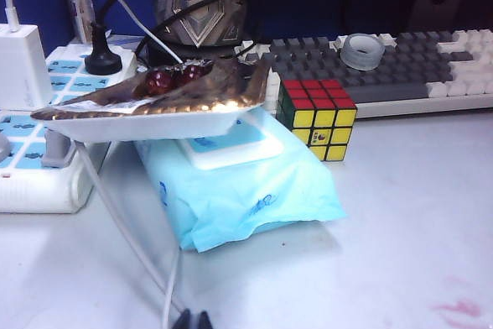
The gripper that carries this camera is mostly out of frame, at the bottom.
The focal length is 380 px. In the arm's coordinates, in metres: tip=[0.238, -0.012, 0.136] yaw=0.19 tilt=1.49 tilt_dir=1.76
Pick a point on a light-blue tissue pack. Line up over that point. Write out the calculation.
Light-blue tissue pack: pixel (216, 206)
Where the gripper would land: below the image
Offset right in the image ≈ 0.000 m
Offset up in the image ≈ 0.130 m
Image right, in the arm's axes = (cos(yaw), sin(yaw)) = (cos(0.19), sin(0.19)) = (0.982, 0.189)
Image up, in the arm's axes = (-sin(yaw), cos(yaw)) = (-0.189, 0.982)
Move = offset right × image right + offset up × image up = 0.000 × (0.982, 0.189) + 0.130 × (-0.189, 0.982) = (-0.025, 0.128) m
New position = tip + move = (0.238, -0.012) + (-0.025, 0.128) = (0.213, 0.116) m
Distance to move = √((-0.025)² + 0.128²) = 0.130 m
Already lined up (within 0.02 m)? 0.130 ≥ 0.02, so no
